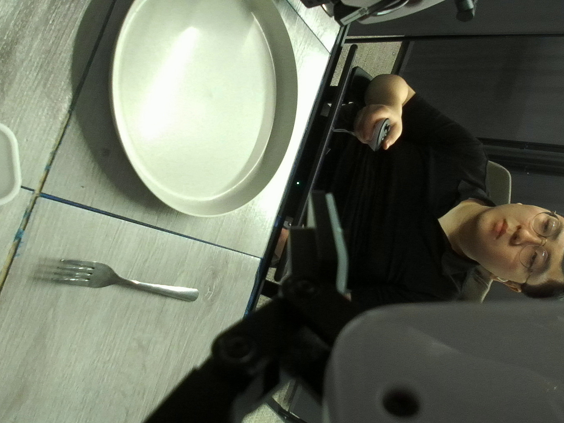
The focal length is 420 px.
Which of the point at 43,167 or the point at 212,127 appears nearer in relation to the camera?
the point at 43,167

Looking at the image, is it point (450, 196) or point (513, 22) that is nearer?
point (450, 196)

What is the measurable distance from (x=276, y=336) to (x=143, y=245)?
0.35 meters

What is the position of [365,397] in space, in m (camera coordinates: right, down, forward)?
(0.013, 0.029, 0.067)

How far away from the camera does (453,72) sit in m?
2.36

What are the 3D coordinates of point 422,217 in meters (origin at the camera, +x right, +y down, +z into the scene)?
(0.276, 0.013, 0.835)

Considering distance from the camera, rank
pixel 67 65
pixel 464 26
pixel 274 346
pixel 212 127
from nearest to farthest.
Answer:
pixel 274 346, pixel 67 65, pixel 212 127, pixel 464 26

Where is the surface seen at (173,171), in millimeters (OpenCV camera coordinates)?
(-111, -41, 434)

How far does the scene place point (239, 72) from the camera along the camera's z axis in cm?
47.8

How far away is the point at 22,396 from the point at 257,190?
309 millimetres

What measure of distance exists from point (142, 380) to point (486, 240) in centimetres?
58.0

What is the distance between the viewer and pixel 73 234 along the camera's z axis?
0.37 m

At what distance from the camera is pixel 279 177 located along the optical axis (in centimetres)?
57.6

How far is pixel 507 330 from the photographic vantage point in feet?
0.25

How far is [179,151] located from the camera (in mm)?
435

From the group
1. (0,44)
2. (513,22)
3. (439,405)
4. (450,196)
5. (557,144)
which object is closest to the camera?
(439,405)

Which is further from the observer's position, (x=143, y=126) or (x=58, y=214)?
(x=143, y=126)

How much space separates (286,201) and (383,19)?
0.860 feet

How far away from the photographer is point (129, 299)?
16.73 inches

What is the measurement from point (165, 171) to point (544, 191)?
2024mm

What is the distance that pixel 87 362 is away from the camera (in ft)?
1.32

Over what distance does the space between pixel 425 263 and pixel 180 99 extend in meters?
0.58

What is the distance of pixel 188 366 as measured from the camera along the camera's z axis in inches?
20.05
